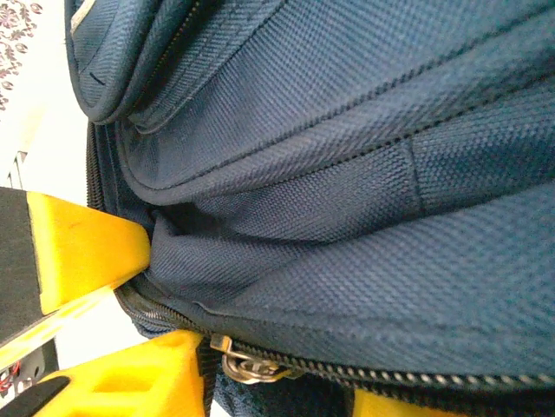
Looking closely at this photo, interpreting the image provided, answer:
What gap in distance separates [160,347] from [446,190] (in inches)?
2.64

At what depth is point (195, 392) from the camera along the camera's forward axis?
73 mm

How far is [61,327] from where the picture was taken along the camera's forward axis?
0.118 metres

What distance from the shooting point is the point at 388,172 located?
0.064 meters

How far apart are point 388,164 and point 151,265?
84 millimetres

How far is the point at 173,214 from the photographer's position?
0.118m

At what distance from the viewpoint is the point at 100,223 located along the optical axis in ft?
0.355

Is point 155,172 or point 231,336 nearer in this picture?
point 231,336

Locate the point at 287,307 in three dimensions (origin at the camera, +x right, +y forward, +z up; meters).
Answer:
(0.002, 0.066, -0.019)

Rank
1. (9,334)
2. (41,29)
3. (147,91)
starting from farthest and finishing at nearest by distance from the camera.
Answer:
(41,29) → (147,91) → (9,334)

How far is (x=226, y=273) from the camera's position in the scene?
0.088 m

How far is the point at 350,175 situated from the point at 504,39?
0.032m

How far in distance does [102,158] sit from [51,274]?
0.201 ft

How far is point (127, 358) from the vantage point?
0.234ft

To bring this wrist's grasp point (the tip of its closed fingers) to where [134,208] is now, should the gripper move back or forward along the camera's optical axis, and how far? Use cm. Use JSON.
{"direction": "forward", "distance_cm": 3.7}

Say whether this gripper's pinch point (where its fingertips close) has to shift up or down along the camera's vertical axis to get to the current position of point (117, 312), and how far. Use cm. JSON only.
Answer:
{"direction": "down", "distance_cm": 3.7}

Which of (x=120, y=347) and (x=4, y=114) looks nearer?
(x=120, y=347)

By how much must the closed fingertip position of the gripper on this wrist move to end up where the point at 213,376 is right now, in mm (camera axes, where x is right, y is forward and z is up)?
(-17, -4, -8)

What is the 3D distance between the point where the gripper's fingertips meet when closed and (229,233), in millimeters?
33

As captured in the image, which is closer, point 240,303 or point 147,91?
point 240,303

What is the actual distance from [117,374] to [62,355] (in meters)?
0.285

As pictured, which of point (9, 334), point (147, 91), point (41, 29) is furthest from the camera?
point (41, 29)

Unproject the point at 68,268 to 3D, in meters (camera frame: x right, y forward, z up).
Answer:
(-0.058, 0.094, -0.016)

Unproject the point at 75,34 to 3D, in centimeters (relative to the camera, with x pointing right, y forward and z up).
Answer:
(-7.5, 12.6, 6.6)

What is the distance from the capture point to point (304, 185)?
76 mm

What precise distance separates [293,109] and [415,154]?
2.5cm

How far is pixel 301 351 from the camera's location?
2.52 inches
